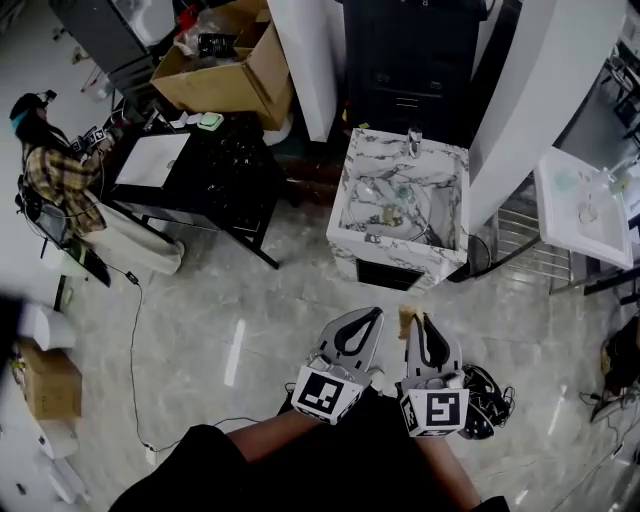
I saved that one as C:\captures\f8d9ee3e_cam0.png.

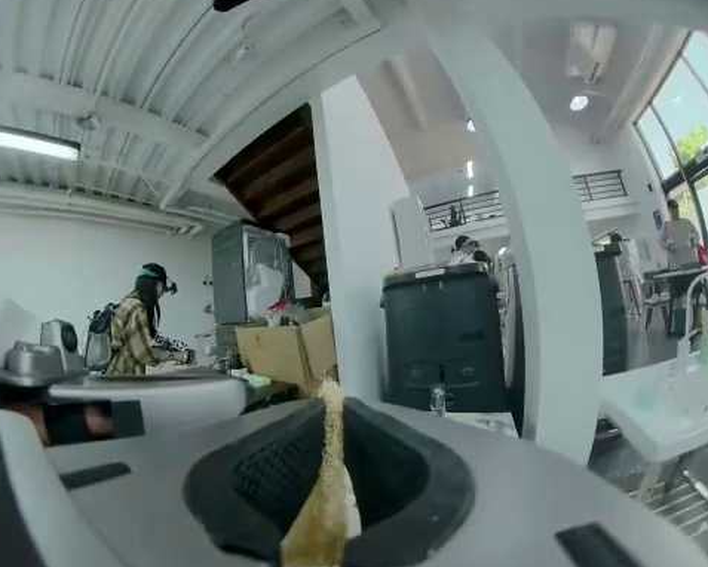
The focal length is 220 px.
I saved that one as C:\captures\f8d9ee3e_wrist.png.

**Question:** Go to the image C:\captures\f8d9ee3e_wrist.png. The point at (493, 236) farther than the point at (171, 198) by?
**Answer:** Roughly 3.03 m.

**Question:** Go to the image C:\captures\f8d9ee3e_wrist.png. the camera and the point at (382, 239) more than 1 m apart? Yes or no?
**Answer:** Yes.

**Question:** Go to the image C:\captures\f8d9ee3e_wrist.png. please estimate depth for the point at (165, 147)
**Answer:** Roughly 1.55 m.

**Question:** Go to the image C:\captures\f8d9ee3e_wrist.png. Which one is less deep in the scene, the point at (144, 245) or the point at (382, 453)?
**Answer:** The point at (382, 453).

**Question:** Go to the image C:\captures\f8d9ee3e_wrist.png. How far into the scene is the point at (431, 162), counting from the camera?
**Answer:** Roughly 4.71 m.

